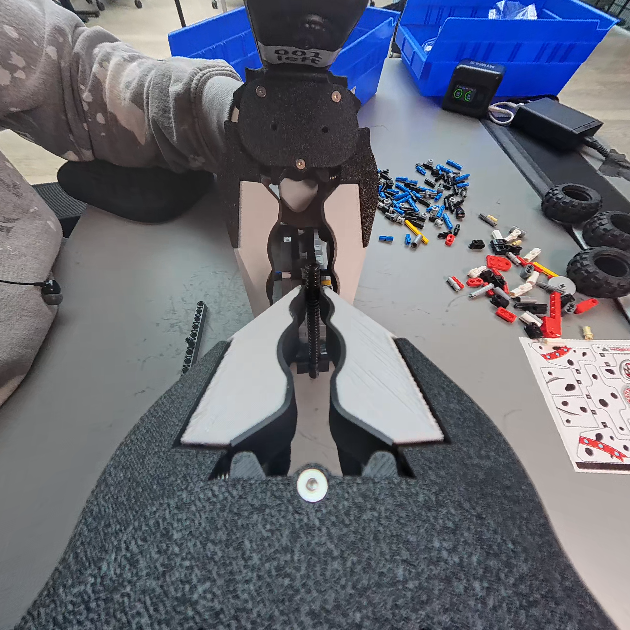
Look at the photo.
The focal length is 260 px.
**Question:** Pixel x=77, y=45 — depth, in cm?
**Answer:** Roughly 24.6cm

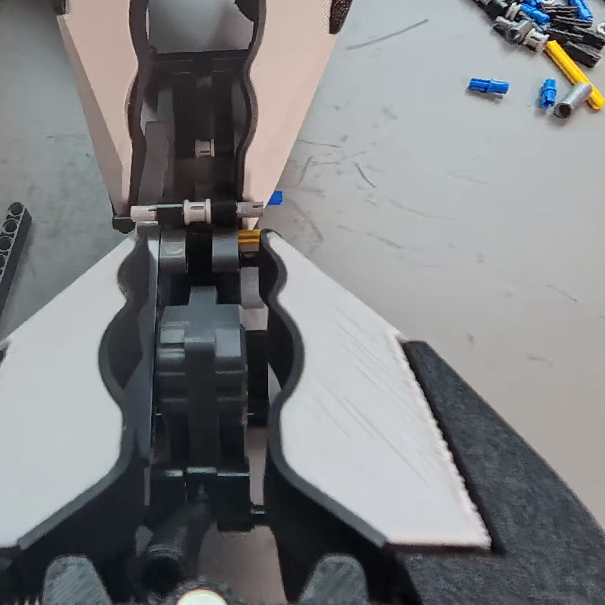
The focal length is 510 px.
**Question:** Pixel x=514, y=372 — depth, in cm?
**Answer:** Roughly 19.8cm

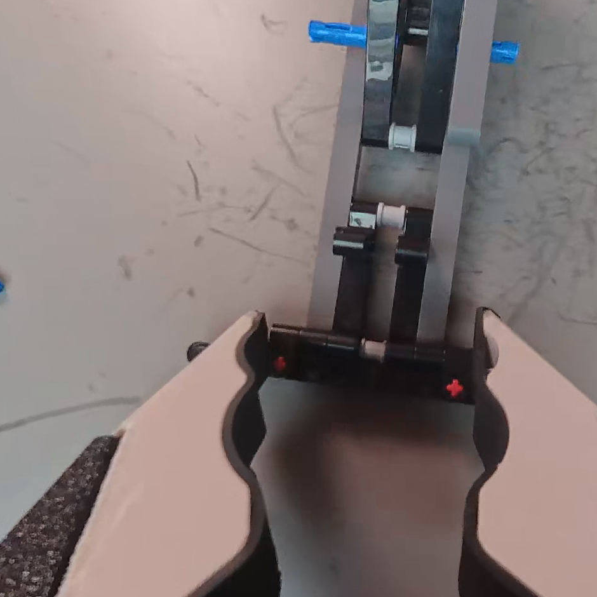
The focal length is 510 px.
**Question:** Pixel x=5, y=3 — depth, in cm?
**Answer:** Roughly 21.5cm

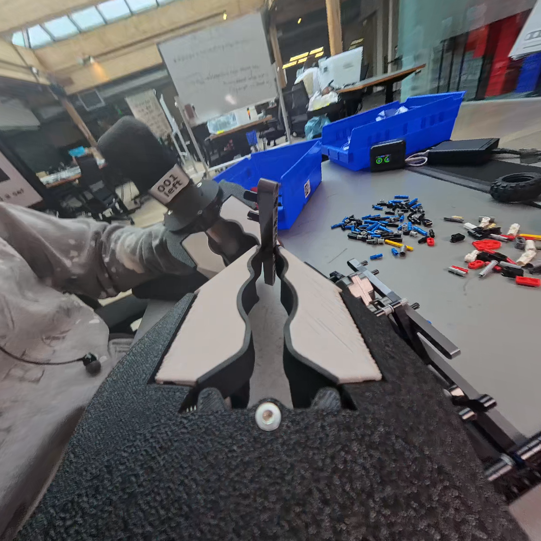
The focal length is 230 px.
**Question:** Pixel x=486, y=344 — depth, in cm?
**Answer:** Roughly 19.1cm

